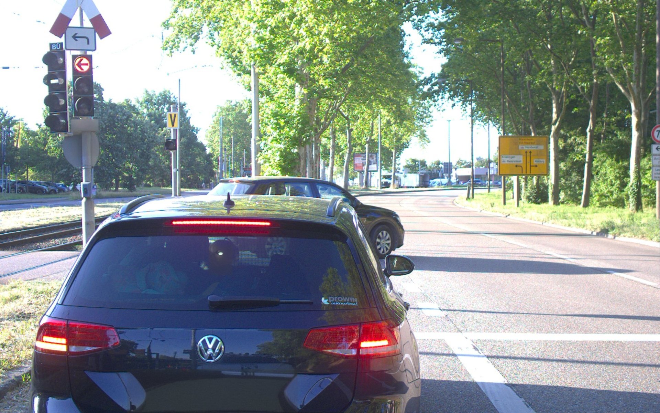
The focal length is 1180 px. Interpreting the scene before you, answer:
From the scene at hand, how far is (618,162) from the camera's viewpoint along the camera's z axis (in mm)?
73044

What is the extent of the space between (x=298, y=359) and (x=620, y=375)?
18.3ft

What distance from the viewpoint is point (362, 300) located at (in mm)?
5028

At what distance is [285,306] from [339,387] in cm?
39

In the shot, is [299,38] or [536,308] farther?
[299,38]

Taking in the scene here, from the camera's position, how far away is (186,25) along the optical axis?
2458 inches

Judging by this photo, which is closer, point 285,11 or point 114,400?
point 114,400

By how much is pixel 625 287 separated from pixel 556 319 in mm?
5072

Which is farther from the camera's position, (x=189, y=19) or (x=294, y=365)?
(x=189, y=19)

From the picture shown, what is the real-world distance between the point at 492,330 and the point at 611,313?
2505 mm

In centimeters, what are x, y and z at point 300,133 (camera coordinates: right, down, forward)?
(-94, -236, 4060)

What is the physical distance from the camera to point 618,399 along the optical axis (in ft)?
28.1

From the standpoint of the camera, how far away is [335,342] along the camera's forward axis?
15.5 ft

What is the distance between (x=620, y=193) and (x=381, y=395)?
7107 centimetres

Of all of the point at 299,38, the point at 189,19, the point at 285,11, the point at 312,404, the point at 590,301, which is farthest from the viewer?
the point at 189,19

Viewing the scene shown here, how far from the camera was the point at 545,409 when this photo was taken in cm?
818

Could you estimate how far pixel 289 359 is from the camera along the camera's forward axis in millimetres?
4669

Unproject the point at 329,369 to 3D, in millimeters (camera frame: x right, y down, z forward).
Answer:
(9, 671, 4751)

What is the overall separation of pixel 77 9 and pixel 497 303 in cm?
755

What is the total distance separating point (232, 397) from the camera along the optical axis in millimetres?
4738

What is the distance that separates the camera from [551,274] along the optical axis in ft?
66.6

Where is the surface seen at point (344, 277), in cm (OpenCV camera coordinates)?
(7, 32, 503)

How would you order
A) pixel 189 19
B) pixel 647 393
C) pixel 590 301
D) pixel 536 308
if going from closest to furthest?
pixel 647 393, pixel 536 308, pixel 590 301, pixel 189 19
